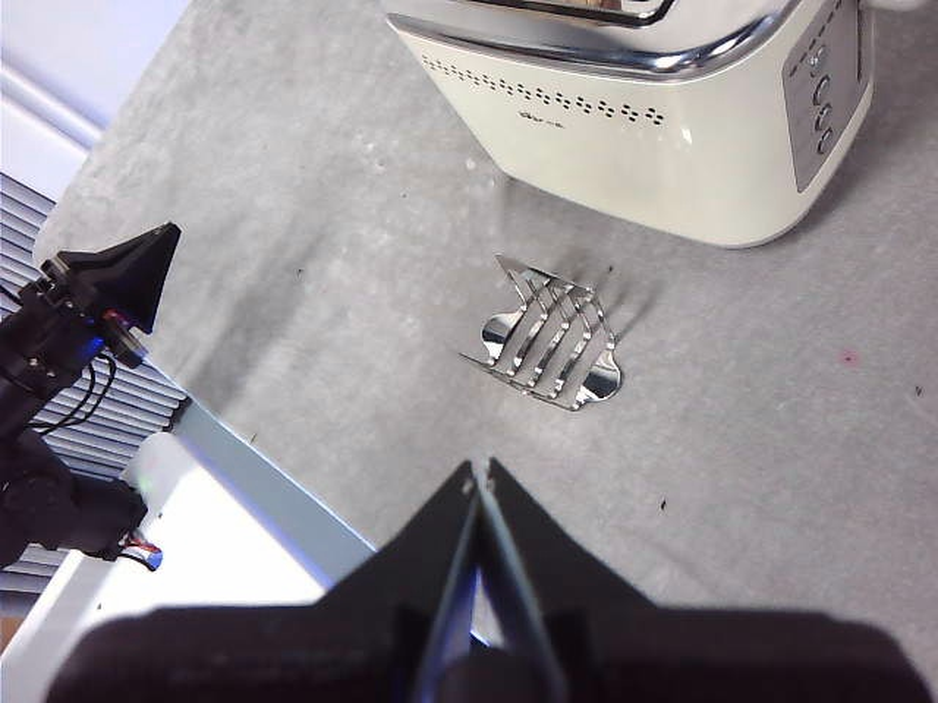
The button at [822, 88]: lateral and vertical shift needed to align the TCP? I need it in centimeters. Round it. right by 17 cm, up by 7 cm
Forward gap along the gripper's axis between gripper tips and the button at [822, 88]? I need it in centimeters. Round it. ~24 cm
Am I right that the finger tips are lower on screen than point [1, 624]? no
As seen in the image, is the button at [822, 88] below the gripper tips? no
